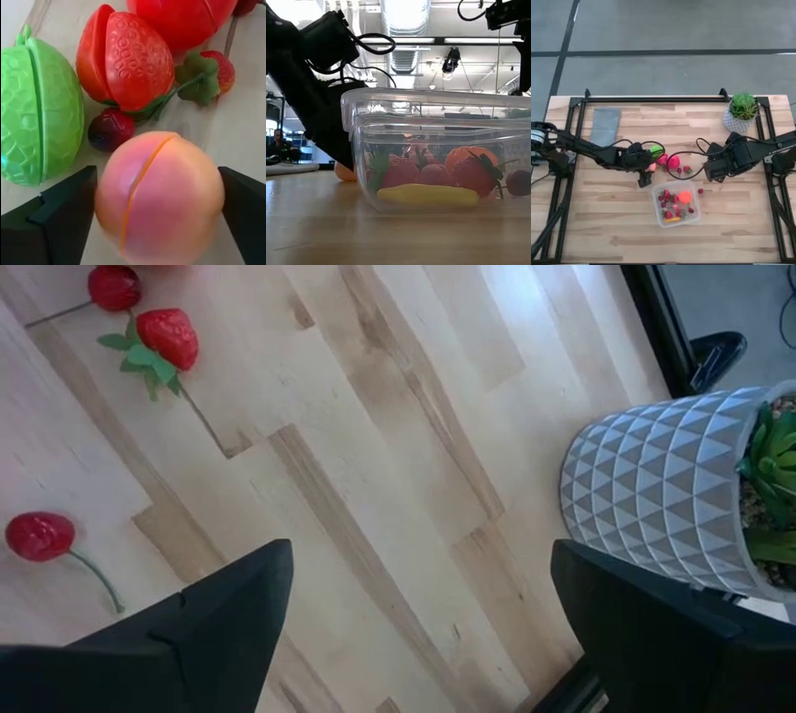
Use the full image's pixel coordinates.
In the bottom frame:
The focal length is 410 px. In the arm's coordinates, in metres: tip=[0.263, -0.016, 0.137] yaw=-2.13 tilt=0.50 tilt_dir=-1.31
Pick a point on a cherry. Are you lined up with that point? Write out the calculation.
Cherry: at (40, 535)
Going straight down, the gripper lands at: (329, 516)
Gap right in the picture ~ -0.137 m
Gap up in the picture ~ -0.003 m
Picture right, in the arm's axes = (cos(yaw), sin(yaw)) = (cos(-2.13), sin(-2.13)) = (-0.531, -0.848)
Picture up, in the arm's axes = (-sin(yaw), cos(yaw)) = (0.848, -0.531)
Move = gap right * picture right + gap up * picture up = -0.137 * (-0.531, -0.848) + (-0.003) * (0.848, -0.531) = (0.070, 0.118) m
New position = tip + move = (0.263, -0.016) + (0.070, 0.118) = (0.333, 0.102) m
Length of the move = sqrt(0.070**2 + 0.118**2) = 0.137 m
Lined up (within 0.02 m)? 0.137 >= 0.02, so no
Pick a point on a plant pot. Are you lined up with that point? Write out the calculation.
Plant pot: at (667, 489)
Going straight down, the gripper lands at: (329, 516)
Gap right in the picture ~ 0.185 m
Gap up in the picture ~ 0.018 m
Picture right, in the arm's axes = (cos(yaw), sin(yaw)) = (cos(-2.13), sin(-2.13)) = (-0.531, -0.848)
Picture up, in the arm's axes = (-sin(yaw), cos(yaw)) = (0.848, -0.531)
Move = gap right * picture right + gap up * picture up = 0.185 * (-0.531, -0.848) + 0.018 * (0.848, -0.531) = (-0.083, -0.166) m
New position = tip + move = (0.263, -0.016) + (-0.083, -0.166) = (0.180, -0.182) m
Length of the move = sqrt((-0.083)**2 + (-0.166)**2) = 0.186 m
Lined up (within 0.02 m)? 0.186 >= 0.02, so no
